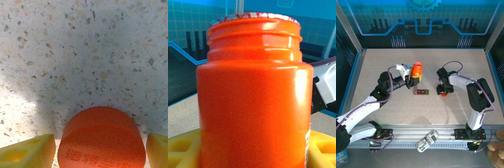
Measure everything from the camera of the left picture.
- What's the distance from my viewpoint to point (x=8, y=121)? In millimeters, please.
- Around 100 mm
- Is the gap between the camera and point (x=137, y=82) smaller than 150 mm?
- Yes
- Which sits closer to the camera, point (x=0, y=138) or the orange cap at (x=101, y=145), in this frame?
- The orange cap at (x=101, y=145)
